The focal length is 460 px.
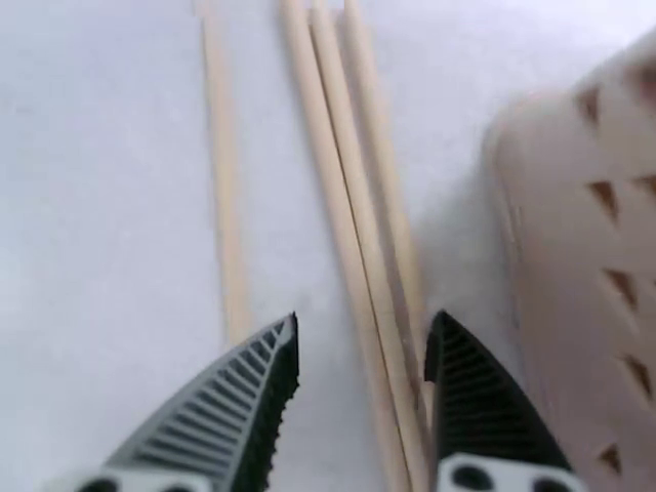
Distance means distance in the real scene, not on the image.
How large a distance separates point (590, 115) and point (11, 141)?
0.505ft

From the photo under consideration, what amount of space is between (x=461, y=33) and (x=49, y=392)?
16.1 centimetres

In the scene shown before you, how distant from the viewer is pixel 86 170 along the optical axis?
0.455ft

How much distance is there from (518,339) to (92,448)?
130 millimetres

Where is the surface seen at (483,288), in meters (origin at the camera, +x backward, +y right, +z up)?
(-0.133, 0.044, -0.012)

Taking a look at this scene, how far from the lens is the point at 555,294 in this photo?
11.0 centimetres

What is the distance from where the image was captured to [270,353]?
0.11 meters

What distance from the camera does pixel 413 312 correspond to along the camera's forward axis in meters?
0.13

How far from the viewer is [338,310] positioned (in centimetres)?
13.5

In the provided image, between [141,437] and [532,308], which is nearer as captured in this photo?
[141,437]

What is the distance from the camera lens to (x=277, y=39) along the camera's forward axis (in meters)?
0.13

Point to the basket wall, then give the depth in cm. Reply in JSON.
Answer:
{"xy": [584, 215], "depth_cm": 9.2}

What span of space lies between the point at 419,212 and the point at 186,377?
0.09m

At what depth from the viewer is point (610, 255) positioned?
0.278ft

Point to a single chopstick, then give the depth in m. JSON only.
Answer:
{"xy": [220, 196], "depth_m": 0.136}

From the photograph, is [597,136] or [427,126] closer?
[597,136]

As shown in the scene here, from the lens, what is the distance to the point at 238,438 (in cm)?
8.6

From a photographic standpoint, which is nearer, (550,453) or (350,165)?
(550,453)

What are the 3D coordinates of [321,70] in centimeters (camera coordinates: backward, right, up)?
(-13.3, -0.2, 5.1)
